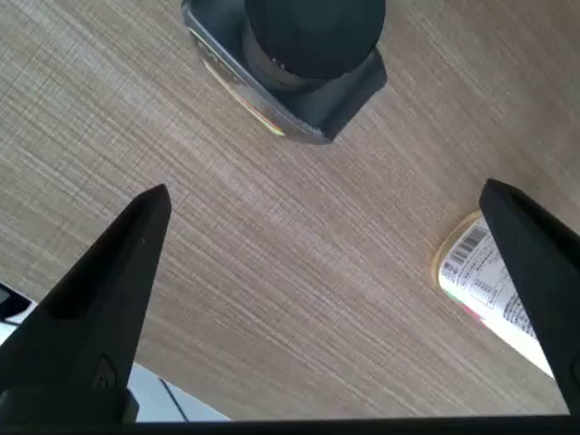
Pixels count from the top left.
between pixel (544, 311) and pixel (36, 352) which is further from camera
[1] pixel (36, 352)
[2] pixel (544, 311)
[2]
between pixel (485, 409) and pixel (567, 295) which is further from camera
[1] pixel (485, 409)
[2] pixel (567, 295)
[1]
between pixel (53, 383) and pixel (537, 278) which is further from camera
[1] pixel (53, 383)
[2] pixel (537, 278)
[2]
